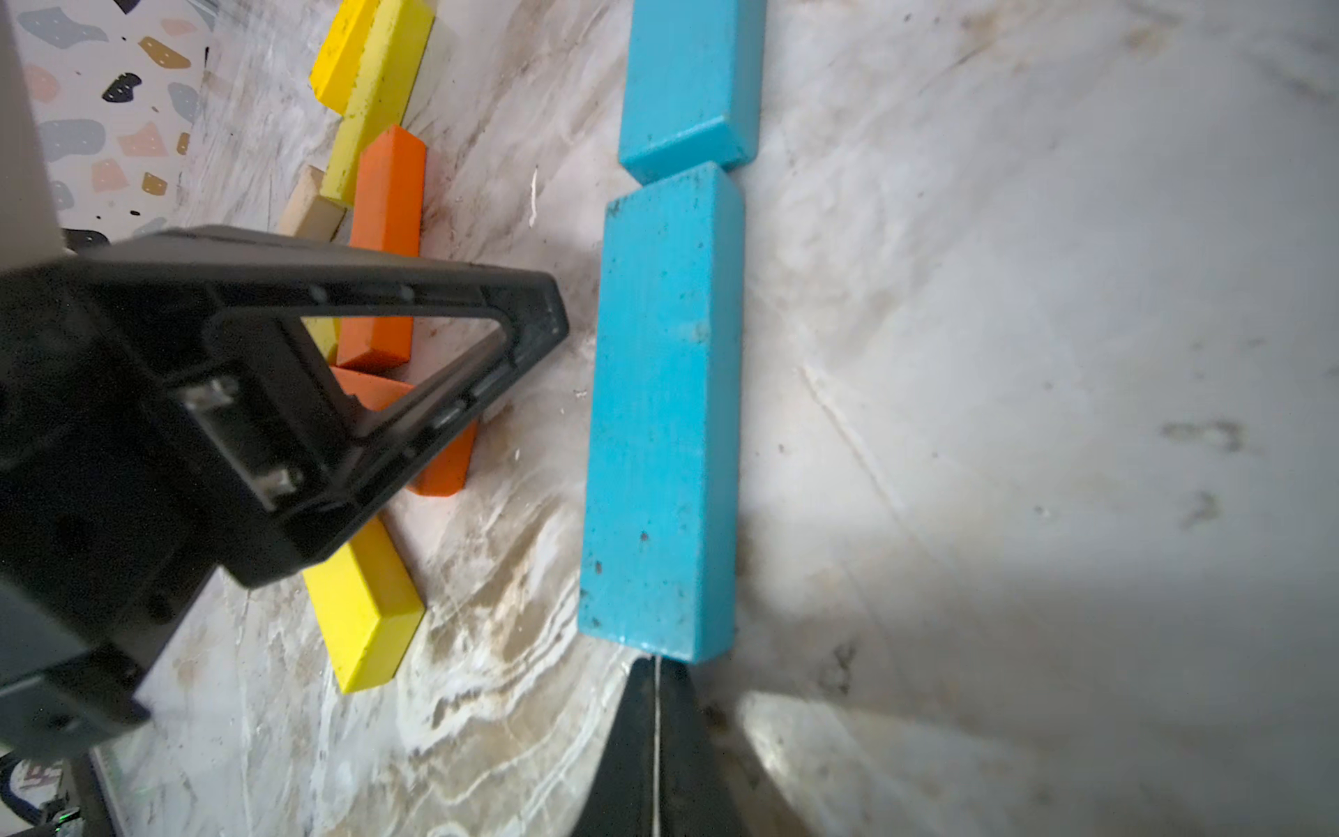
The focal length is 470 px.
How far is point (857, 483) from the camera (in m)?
0.084
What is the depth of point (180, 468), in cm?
9.0
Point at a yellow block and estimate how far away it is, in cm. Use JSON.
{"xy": [365, 597], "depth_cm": 14.2}
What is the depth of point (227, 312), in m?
0.082
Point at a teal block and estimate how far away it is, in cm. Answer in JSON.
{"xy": [662, 478], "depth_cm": 8.8}
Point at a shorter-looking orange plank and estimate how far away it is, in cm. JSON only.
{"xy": [439, 480], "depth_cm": 14.0}
